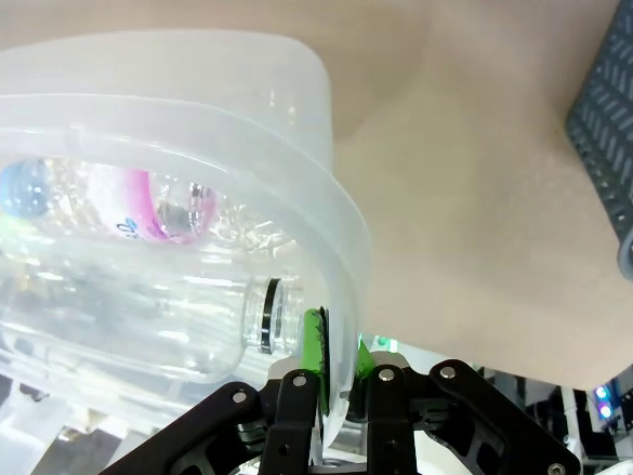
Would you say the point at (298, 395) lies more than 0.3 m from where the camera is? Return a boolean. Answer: False
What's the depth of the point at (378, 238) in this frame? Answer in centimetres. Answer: 31.9 cm
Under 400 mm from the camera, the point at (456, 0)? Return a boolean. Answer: True
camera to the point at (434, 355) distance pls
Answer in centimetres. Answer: 41.1 cm
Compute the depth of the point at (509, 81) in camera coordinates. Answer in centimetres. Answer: 21.7 cm
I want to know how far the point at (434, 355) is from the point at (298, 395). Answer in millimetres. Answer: 345 mm
